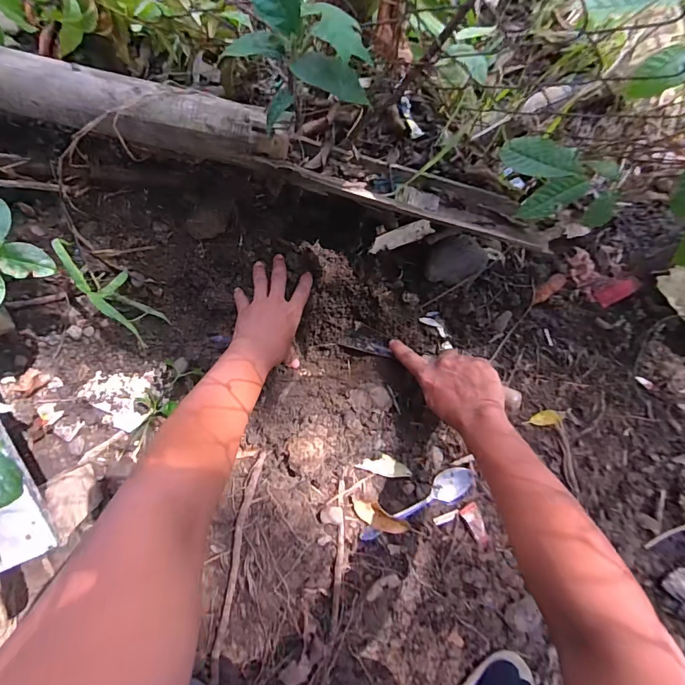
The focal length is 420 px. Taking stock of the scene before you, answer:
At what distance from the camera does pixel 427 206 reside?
497 millimetres

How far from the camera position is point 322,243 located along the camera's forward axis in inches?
22.12

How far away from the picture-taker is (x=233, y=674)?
1.609ft

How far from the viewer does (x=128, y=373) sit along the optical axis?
517 mm

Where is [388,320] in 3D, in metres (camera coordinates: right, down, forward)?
(0.061, -0.031, 0.572)

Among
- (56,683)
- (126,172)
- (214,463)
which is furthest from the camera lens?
(126,172)

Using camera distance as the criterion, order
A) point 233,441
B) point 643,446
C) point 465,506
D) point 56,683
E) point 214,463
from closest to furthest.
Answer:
point 56,683 → point 214,463 → point 233,441 → point 465,506 → point 643,446

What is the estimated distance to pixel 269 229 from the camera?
547mm

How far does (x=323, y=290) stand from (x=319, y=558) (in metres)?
0.340

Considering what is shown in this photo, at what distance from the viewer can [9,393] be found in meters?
0.505

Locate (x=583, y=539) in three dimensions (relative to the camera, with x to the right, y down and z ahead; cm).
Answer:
(16.9, 13.9, 31.3)

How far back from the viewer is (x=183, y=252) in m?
0.525

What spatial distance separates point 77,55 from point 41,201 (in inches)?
9.22

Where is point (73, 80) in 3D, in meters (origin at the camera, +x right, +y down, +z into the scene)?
(-0.272, -0.266, 0.395)

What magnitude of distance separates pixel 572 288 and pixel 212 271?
527mm

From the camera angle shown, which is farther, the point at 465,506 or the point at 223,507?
the point at 465,506

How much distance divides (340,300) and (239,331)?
17.1cm

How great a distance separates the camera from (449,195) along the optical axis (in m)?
0.505

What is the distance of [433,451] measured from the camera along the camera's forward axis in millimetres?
569

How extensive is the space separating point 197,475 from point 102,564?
76mm

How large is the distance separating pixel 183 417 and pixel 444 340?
393 mm

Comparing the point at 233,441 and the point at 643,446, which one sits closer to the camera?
the point at 233,441

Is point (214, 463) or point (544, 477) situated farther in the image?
point (544, 477)
